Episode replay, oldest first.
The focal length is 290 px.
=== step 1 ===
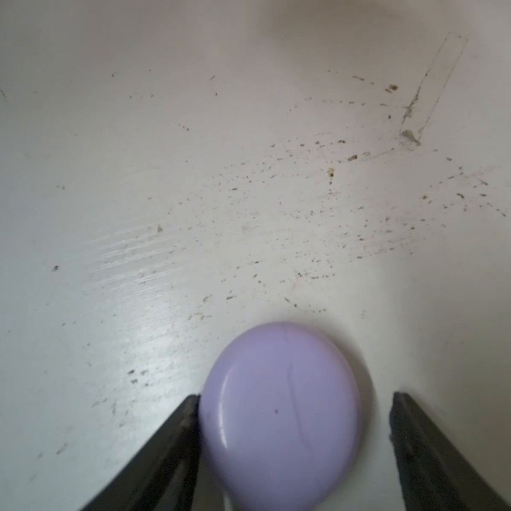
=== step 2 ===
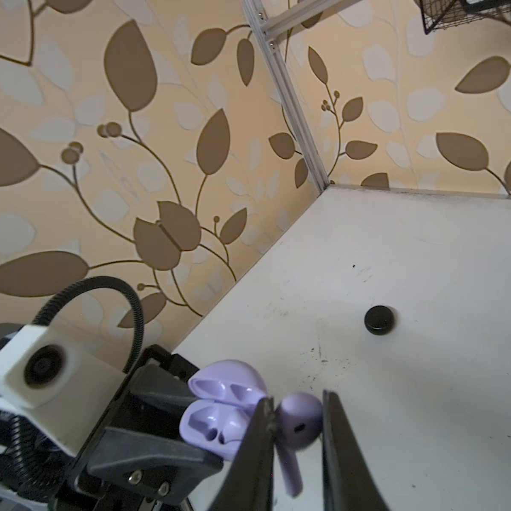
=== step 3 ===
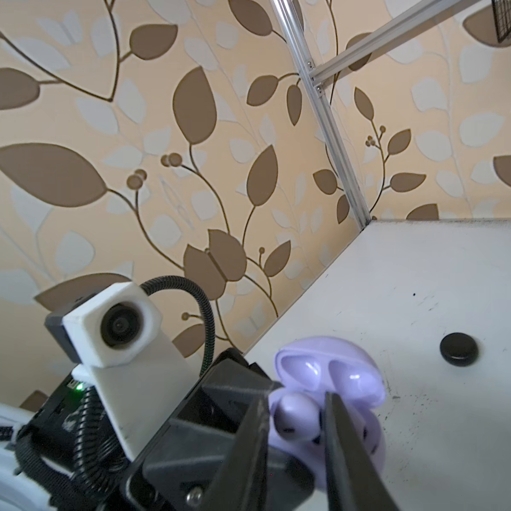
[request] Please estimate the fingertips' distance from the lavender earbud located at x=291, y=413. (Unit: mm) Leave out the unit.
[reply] 15
